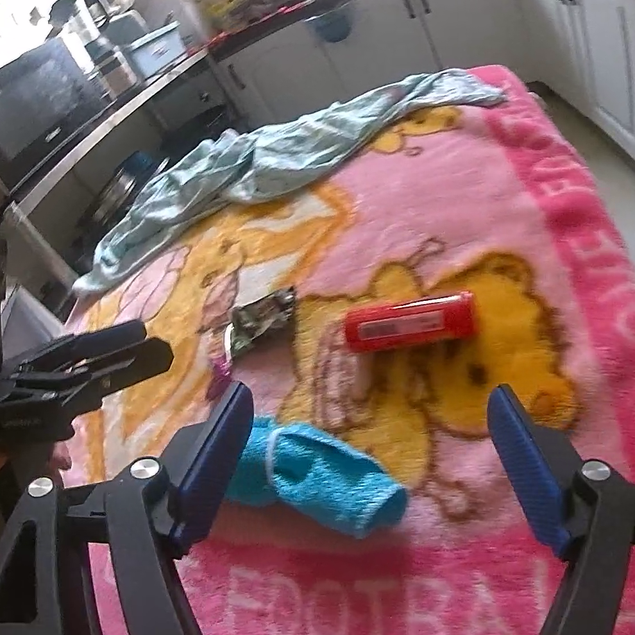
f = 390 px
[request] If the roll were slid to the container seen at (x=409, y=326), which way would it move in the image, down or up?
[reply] Up.
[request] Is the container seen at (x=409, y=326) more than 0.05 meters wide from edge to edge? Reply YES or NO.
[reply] NO.
